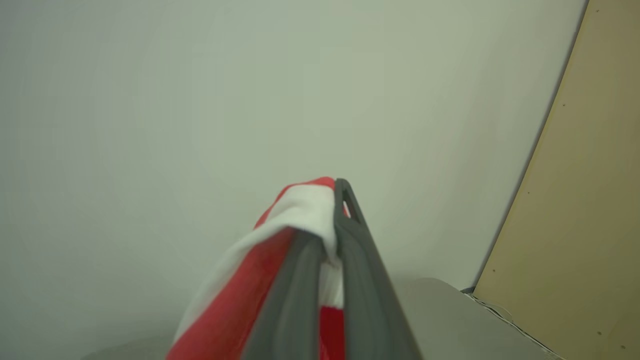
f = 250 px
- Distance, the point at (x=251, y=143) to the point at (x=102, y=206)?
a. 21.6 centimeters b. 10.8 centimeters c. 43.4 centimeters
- a. 21.6 centimeters
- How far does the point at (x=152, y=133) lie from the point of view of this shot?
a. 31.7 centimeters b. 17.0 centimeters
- a. 31.7 centimeters
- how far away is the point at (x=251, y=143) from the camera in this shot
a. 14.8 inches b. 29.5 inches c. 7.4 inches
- a. 14.8 inches
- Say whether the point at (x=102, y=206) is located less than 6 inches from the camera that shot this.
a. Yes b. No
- b. No
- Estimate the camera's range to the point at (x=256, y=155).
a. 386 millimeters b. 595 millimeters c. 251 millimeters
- a. 386 millimeters
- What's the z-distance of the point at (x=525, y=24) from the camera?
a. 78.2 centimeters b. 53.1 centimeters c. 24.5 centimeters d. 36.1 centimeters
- b. 53.1 centimeters
